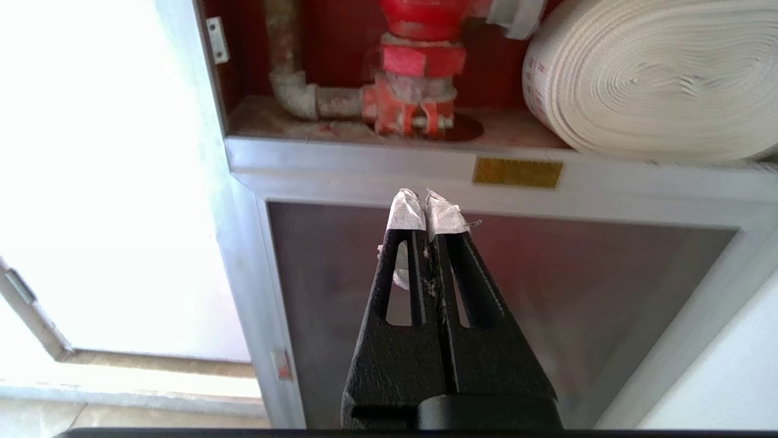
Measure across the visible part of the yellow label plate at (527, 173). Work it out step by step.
Actual size ≈ 9.3 cm
Edge pixels: (474, 170), (560, 175)
Size in the image = √((560 - 474)² + (175 - 170)²) = 86 px
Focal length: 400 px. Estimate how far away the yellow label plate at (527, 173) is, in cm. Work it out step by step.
Depth = focal length × actual size / size in the image = 400 × 9.3 / 86 = 43.3 cm
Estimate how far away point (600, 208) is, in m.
0.453
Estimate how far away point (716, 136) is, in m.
0.427
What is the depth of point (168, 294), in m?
0.912
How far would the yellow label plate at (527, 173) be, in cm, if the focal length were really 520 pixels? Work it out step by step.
Depth = focal length × actual size / size in the image = 520 × 9.3 / 86 = 56.2 cm
